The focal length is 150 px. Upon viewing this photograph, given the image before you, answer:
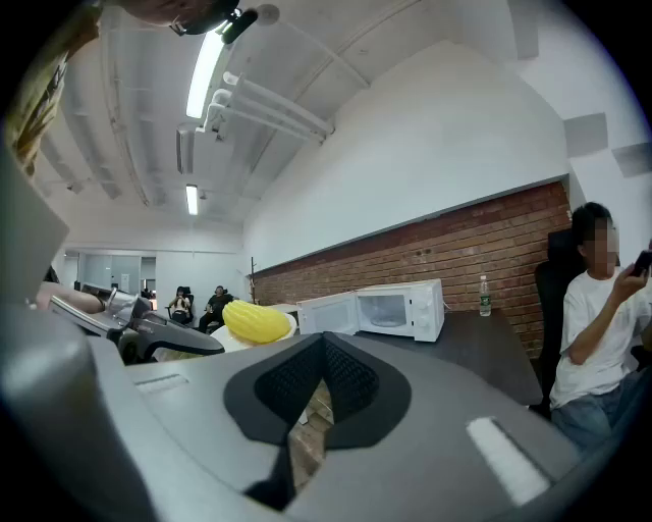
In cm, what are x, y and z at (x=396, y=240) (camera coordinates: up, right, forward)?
(14.6, 56.1, 117.2)

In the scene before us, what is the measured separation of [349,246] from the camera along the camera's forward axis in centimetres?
153.1

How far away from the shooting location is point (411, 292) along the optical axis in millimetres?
620

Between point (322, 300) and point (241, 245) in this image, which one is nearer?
point (322, 300)

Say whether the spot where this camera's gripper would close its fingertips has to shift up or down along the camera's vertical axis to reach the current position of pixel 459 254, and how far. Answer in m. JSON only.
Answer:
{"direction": "up", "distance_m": 0.078}

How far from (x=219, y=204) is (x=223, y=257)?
149.8 centimetres

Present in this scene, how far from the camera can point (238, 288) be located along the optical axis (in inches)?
159.33

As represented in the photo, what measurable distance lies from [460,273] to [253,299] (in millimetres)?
3335

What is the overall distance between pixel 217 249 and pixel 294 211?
10.626 feet

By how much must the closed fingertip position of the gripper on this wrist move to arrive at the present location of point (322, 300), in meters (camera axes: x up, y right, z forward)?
(-0.153, -0.016, 0.628)

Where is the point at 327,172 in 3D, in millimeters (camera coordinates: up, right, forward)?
(961, 3, 1598)

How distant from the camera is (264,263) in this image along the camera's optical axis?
2949 millimetres

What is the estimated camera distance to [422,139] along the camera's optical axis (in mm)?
847

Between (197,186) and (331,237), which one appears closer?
(331,237)

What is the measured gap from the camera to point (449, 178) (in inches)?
29.66

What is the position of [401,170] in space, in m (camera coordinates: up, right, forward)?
(0.653, 0.557, 0.991)

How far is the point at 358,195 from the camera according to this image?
1.299 metres

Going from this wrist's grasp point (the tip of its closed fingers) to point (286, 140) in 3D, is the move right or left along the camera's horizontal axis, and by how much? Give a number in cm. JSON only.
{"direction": "left", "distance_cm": 59.2}

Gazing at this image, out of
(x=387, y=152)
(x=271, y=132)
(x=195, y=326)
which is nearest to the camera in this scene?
(x=387, y=152)

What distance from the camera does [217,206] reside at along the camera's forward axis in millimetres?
3392

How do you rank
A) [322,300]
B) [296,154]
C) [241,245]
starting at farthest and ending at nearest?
[241,245] → [296,154] → [322,300]

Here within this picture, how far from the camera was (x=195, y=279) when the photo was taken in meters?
3.335

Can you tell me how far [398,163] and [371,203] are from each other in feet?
1.252

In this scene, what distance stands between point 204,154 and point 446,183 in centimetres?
254.9

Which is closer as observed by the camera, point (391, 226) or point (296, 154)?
point (391, 226)

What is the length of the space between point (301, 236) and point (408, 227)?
129.3cm

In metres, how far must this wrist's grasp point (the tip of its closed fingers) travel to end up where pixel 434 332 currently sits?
0.682
